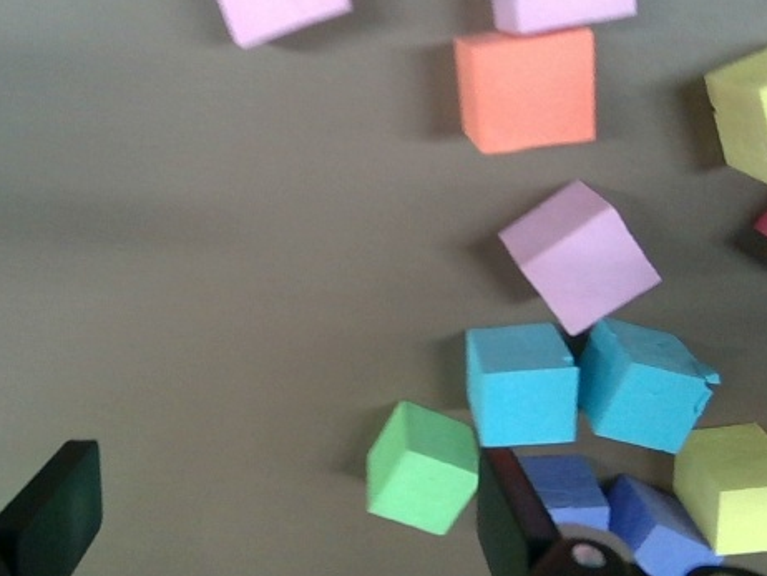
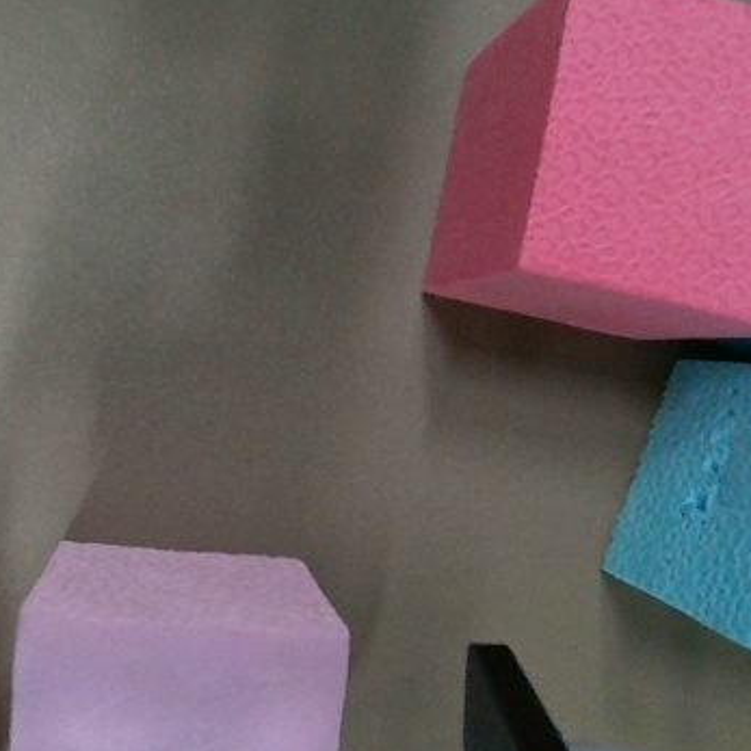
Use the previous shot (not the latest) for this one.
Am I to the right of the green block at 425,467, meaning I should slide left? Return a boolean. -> False
